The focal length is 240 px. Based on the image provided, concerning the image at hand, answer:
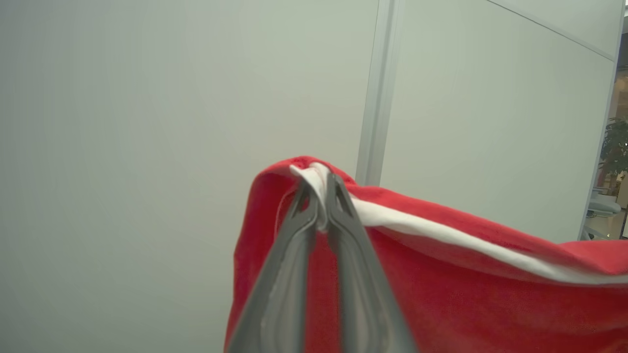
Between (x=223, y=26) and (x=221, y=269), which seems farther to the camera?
(x=221, y=269)

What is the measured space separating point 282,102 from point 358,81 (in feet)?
0.595

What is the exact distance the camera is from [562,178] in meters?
0.850

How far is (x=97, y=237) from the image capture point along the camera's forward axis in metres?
0.436

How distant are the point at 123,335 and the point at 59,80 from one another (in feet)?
1.642

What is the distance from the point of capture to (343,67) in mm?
524

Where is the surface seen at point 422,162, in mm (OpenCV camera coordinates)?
(289, -16, 638)

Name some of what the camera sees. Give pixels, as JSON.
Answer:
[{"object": "white band", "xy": [441, 235]}]

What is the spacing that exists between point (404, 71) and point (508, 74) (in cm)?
37.1

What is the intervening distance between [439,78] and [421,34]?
11.9 cm

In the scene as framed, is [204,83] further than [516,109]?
No

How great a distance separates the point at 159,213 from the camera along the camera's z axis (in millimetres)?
462

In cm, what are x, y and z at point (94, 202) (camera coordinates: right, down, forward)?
(-40.1, 6.2, 42.6)

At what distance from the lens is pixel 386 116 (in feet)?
1.887

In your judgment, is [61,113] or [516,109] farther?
[516,109]

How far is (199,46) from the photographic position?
1.421 ft

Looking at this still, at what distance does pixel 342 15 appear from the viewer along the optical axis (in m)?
0.504

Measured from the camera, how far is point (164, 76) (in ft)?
1.396
